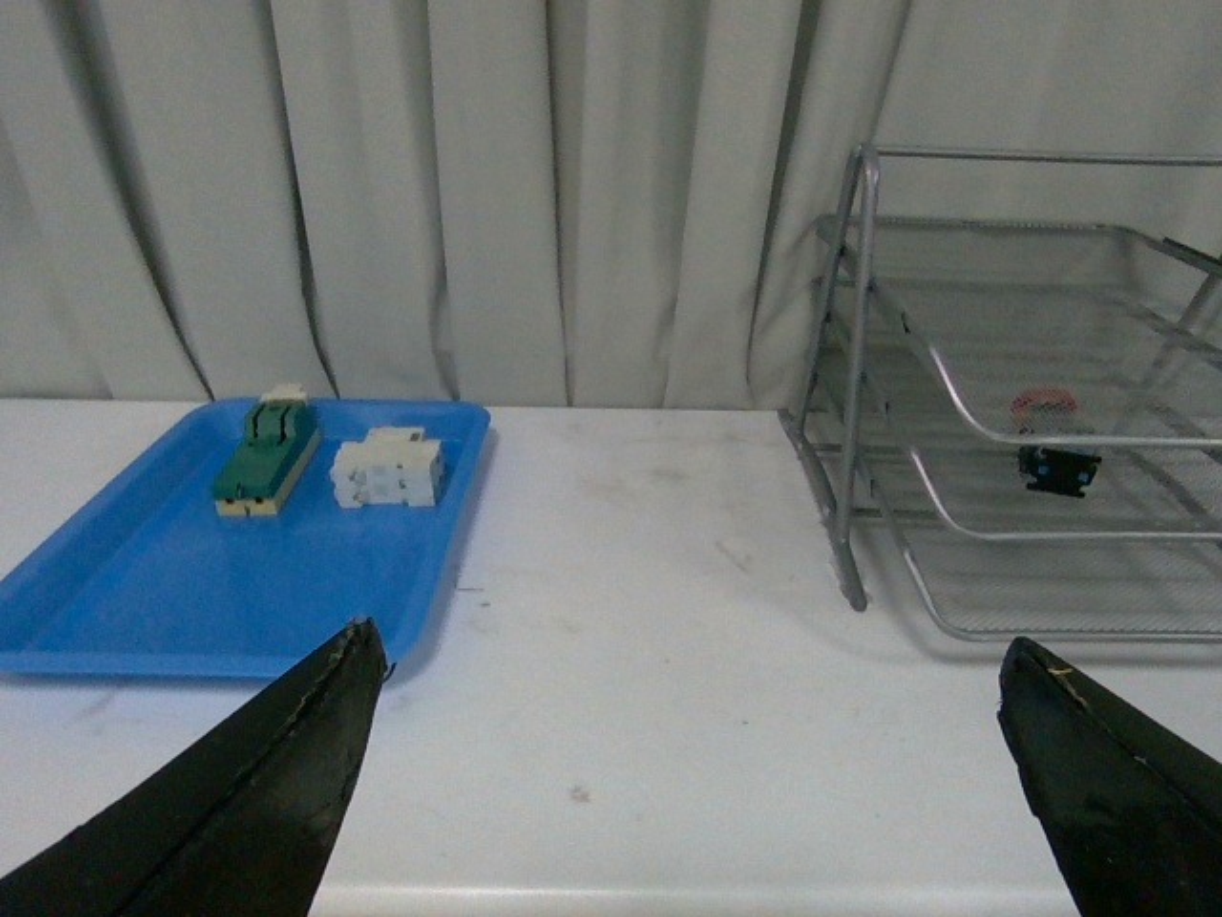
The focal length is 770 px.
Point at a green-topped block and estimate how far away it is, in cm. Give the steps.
Position in the image: (264, 455)
Endpoints: (238, 443), (300, 473)
Size in the image = √((300 - 238)² + (473 - 443)²) = 69 px
Physical size ≈ 5.5 cm
Distance = focal length × physical size / size in the image = 770 × 5.5 / 69 = 61.4 cm
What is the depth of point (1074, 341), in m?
0.662
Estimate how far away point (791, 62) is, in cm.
55.9
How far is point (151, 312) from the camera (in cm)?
67.6
